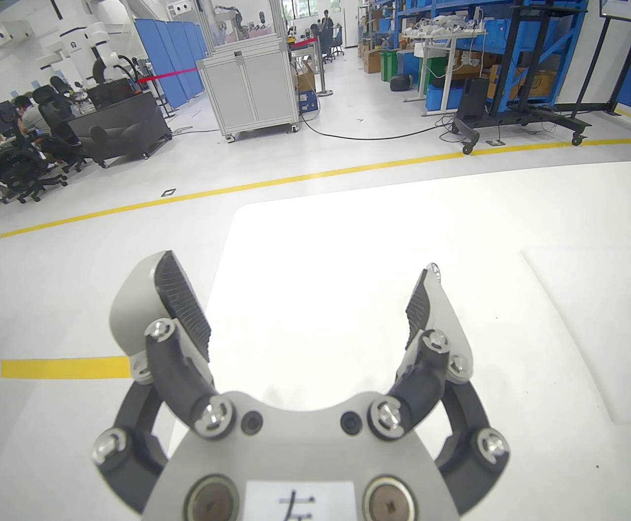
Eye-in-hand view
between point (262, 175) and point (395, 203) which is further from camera Point (262, 175).
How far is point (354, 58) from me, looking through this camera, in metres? 6.0 m.
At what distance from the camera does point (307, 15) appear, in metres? 5.1 m.
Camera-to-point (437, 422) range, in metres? 0.2 m.
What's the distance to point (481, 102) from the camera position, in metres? 1.8 m.
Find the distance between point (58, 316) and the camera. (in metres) 1.3 m.
